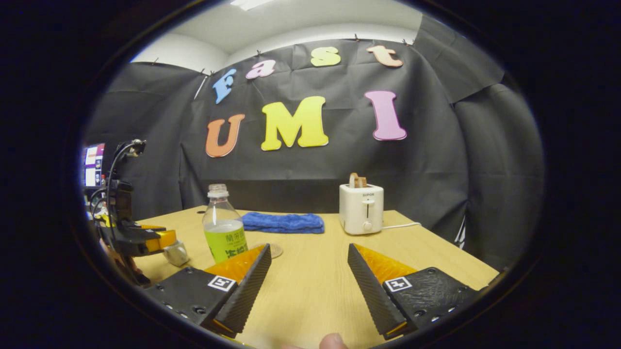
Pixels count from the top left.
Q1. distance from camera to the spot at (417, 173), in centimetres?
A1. 57.3 cm

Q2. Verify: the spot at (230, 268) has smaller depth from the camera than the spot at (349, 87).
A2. yes

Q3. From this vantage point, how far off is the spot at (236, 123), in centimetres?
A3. 84.5 cm

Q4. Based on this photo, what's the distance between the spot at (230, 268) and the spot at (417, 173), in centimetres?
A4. 73.2 cm

